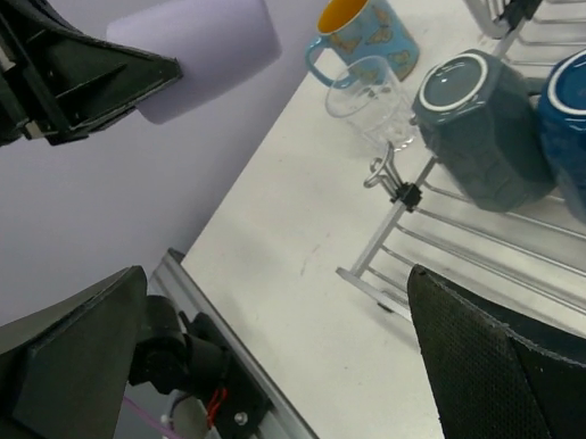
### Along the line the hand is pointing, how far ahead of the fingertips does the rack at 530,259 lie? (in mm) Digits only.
126

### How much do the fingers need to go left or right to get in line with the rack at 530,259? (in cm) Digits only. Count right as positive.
21.1

